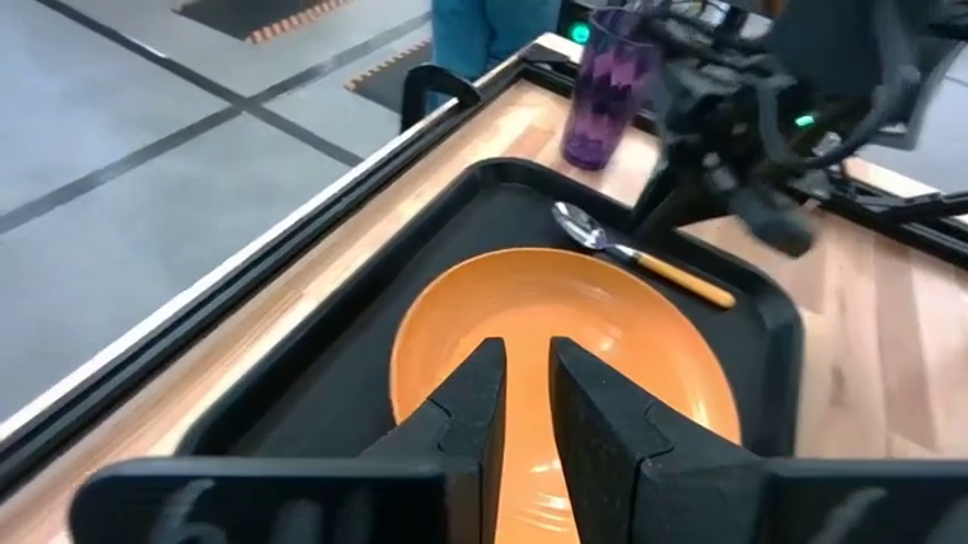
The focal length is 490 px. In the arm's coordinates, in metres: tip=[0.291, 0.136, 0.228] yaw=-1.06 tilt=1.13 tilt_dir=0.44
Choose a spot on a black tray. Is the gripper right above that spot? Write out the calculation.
Black tray: pixel (304, 408)
Going straight down, the gripper lands: below the picture
Offset right in the picture ≈ -0.102 m
Offset up in the picture ≈ 0.104 m
Picture right, in the arm's axes = (cos(yaw), sin(yaw)) = (cos(-1.06), sin(-1.06)) = (0.489, -0.872)
Picture up, in the arm's axes = (-sin(yaw), cos(yaw)) = (0.872, 0.489)
Move = offset right · picture right + offset up · picture up = -0.102 · (0.489, -0.872) + 0.104 · (0.872, 0.489) = (0.041, 0.140) m
Target = tip + move = (0.291, 0.136) + (0.041, 0.140) = (0.332, 0.276) m
Distance to move = √(0.041² + 0.140²) = 0.146 m
Lined up (within 0.02 m)? 0.146 ≥ 0.02, so no
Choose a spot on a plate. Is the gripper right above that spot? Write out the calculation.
Plate: pixel (525, 295)
Going straight down, the gripper lands: below the picture
Offset right in the picture ≈ 0.055 m
Offset up in the picture ≈ 0.220 m
Picture right, in the arm's axes = (cos(yaw), sin(yaw)) = (cos(-1.06), sin(-1.06)) = (0.489, -0.872)
Picture up, in the arm's axes = (-sin(yaw), cos(yaw)) = (0.872, 0.489)
Move = offset right · picture right + offset up · picture up = 0.055 · (0.489, -0.872) + 0.220 · (0.872, 0.489) = (0.219, 0.060) m
Target = tip + move = (0.291, 0.136) + (0.219, 0.060) = (0.510, 0.196) m
Distance to move = √(0.219² + 0.060²) = 0.227 m
Lined up (within 0.02 m)? 0.227 ≥ 0.02, so no
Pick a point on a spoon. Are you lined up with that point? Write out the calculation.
Spoon: pixel (577, 221)
Going straight down, the gripper lands: below the picture
Offset right in the picture ≈ 0.110 m
Offset up in the picture ≈ 0.318 m
Picture right, in the arm's axes = (cos(yaw), sin(yaw)) = (cos(-1.06), sin(-1.06)) = (0.489, -0.872)
Picture up, in the arm's axes = (-sin(yaw), cos(yaw)) = (0.872, 0.489)
Move = offset right · picture right + offset up · picture up = 0.110 · (0.489, -0.872) + 0.318 · (0.872, 0.489) = (0.331, 0.060) m
Target = tip + move = (0.291, 0.136) + (0.331, 0.060) = (0.622, 0.196) m
Distance to move = √(0.331² + 0.060²) = 0.336 m
Lined up (within 0.02 m)? 0.336 ≥ 0.02, so no
